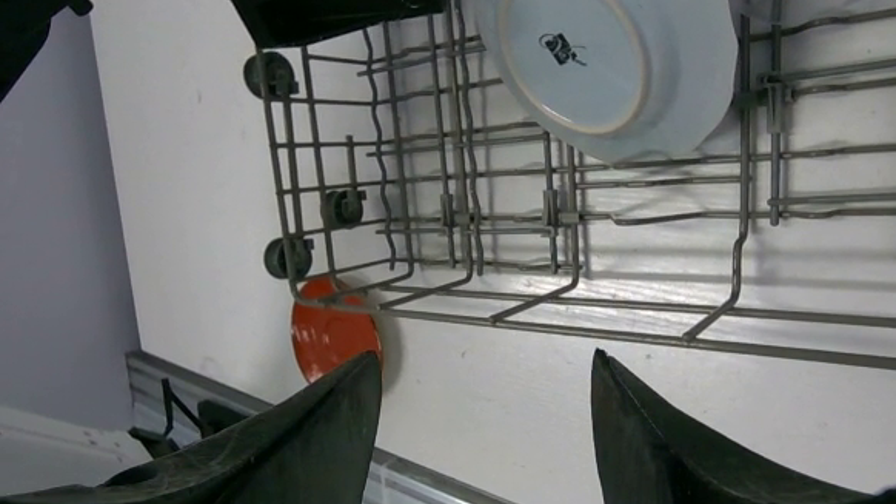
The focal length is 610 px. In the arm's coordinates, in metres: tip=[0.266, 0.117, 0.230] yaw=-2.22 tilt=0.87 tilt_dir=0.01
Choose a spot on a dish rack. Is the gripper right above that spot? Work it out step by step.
Dish rack: at (795, 239)
Going straight down, the gripper lands at: (742, 250)
Gap right in the image ≈ 0.025 m
Gap up in the image ≈ 0.007 m
Image right, in the arm's axes = (cos(yaw), sin(yaw)) = (cos(-2.22), sin(-2.22)) = (-0.605, -0.797)
Image up, in the arm's axes = (-sin(yaw), cos(yaw)) = (0.797, -0.605)
Move = gap right * image right + gap up * image up = 0.025 * (-0.605, -0.797) + 0.007 * (0.797, -0.605) = (-0.010, -0.024) m
New position = tip + move = (0.266, 0.117) + (-0.010, -0.024) = (0.256, 0.093) m
Length of the move = sqrt((-0.010)^2 + (-0.024)^2) = 0.026 m
Lined up (within 0.02 m)? 0.026 >= 0.02, so no
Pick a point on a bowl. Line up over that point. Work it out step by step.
Bowl: at (604, 19)
Going straight down, the gripper lands at: (742, 250)
Gap right in the image ≈ -0.044 m
Gap up in the image ≈ 0.106 m
Image right, in the arm's axes = (cos(yaw), sin(yaw)) = (cos(-2.22), sin(-2.22)) = (-0.605, -0.797)
Image up, in the arm's axes = (-sin(yaw), cos(yaw)) = (0.797, -0.605)
Move = gap right * image right + gap up * image up = -0.044 * (-0.605, -0.797) + 0.106 * (0.797, -0.605) = (0.111, -0.029) m
New position = tip + move = (0.266, 0.117) + (0.111, -0.029) = (0.377, 0.088) m
Length of the move = sqrt(0.111^2 + (-0.029)^2) = 0.115 m
Lined up to begin with (within 0.02 m)? 0.115 >= 0.02, so no
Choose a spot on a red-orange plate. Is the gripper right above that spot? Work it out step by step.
Red-orange plate: at (330, 338)
Going straight down, the gripper lands at: (742, 250)
Gap right in the image ≈ -0.342 m
Gap up in the image ≈ -0.109 m
Image right, in the arm's axes = (cos(yaw), sin(yaw)) = (cos(-2.22), sin(-2.22)) = (-0.605, -0.797)
Image up, in the arm's axes = (-sin(yaw), cos(yaw)) = (0.797, -0.605)
Move = gap right * image right + gap up * image up = -0.342 * (-0.605, -0.797) + (-0.109) * (0.797, -0.605) = (0.120, 0.339) m
New position = tip + move = (0.266, 0.117) + (0.120, 0.339) = (0.386, 0.456) m
Length of the move = sqrt(0.120^2 + 0.339^2) = 0.360 m
Lined up (within 0.02 m)? 0.360 >= 0.02, so no
